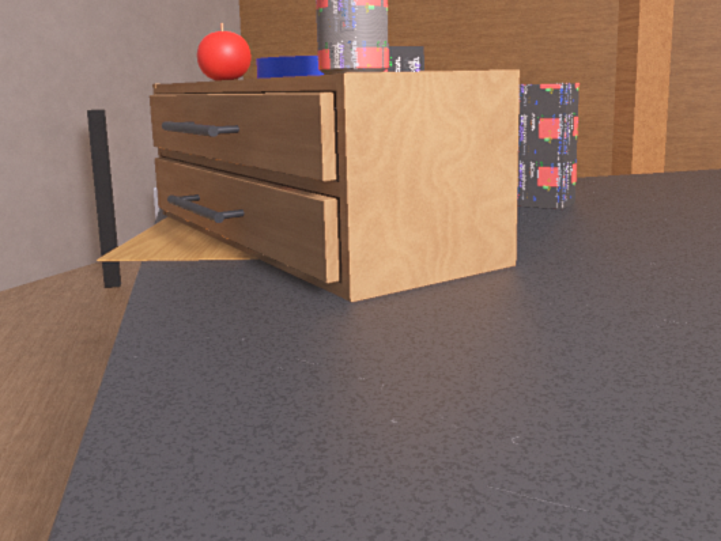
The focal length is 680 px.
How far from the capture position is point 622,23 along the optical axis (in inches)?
85.35

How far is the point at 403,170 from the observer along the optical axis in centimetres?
57.9

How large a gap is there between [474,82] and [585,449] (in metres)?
0.359

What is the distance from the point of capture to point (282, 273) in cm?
67.3

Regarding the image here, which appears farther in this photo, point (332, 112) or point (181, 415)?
point (332, 112)

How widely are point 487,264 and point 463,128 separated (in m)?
0.135

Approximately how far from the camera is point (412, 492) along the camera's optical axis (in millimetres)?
317

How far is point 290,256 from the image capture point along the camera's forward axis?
0.634m

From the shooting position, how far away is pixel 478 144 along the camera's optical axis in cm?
61.9

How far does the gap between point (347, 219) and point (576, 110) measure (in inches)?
21.44

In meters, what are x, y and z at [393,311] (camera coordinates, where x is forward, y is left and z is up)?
(0.556, -0.027, -0.033)

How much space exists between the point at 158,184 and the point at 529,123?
0.530 metres

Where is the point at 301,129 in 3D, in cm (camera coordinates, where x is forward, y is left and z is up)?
(57.7, 5.1, 12.1)

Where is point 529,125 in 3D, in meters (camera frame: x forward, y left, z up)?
(0.954, -0.238, 0.205)

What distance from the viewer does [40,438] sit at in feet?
6.743

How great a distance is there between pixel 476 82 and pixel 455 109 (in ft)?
0.112

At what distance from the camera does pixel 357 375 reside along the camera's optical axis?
0.439 m

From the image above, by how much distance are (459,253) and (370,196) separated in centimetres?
11.6

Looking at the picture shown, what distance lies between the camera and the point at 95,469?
340 millimetres
